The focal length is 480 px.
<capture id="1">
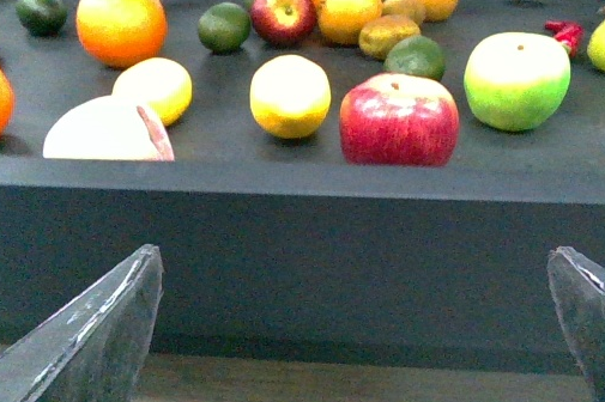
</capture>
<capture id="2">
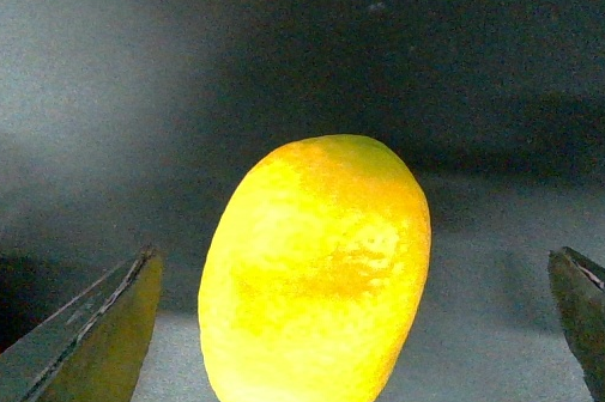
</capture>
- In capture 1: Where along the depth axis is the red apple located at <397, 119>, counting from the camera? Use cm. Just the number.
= 30
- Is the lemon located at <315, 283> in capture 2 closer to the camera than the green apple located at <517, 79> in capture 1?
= Yes
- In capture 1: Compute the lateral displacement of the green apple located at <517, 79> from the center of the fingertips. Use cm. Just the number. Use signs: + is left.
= -15
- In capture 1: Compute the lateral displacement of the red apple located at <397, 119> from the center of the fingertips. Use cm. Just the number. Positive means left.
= -4
